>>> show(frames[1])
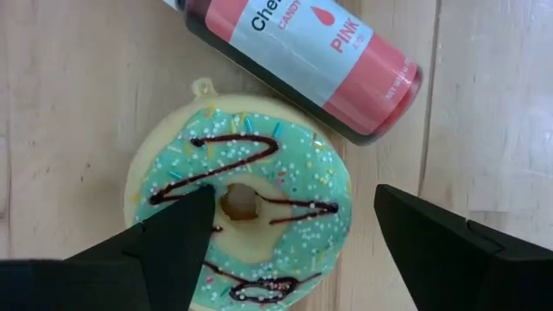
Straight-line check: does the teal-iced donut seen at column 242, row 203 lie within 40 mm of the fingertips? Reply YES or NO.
YES
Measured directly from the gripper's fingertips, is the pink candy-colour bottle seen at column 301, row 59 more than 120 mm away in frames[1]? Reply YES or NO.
NO
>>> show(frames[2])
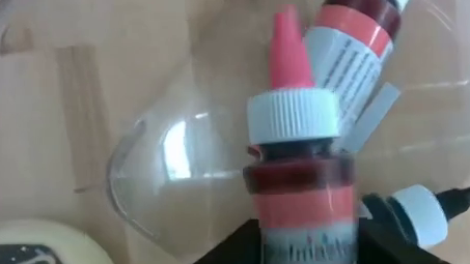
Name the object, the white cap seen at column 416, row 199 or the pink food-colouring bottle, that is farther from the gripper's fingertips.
the white cap
